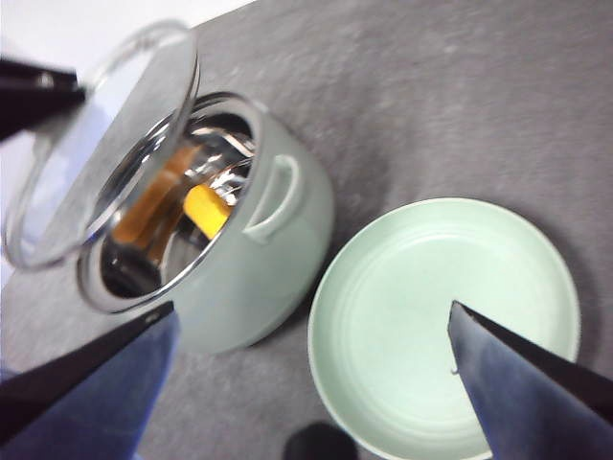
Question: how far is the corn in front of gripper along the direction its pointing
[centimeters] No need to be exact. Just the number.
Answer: 30

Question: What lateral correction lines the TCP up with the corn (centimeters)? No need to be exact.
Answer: 11 to the left

